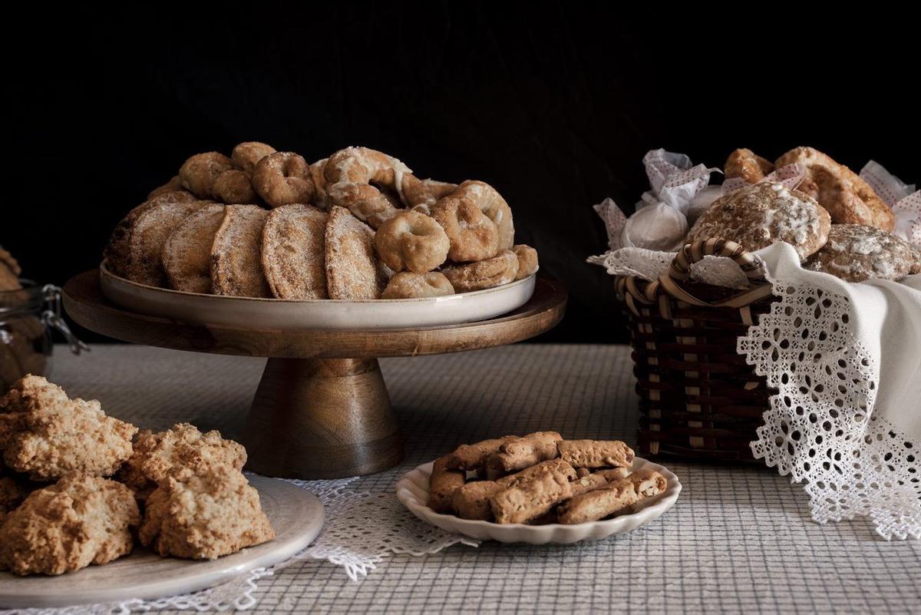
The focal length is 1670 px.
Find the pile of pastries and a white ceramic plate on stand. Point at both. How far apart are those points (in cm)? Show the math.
Pile of pastries: at (318, 230), depth ≈ 106.1 cm
White ceramic plate on stand: at (313, 306), depth ≈ 100.5 cm
Difference in the image plane ≈ 4.9 cm
Depth difference = 106.1 − 100.5 = 5.6 cm
Total distance = √(difference in the image plane² + depth difference²) = √(4.9² + 5.6²) = 7.4 cm
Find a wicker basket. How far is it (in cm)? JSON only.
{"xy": [696, 357], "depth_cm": 107.0}
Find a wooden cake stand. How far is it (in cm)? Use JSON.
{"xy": [318, 375], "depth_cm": 108.5}
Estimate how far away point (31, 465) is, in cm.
92.2
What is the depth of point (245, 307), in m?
1.010
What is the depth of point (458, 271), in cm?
106.5
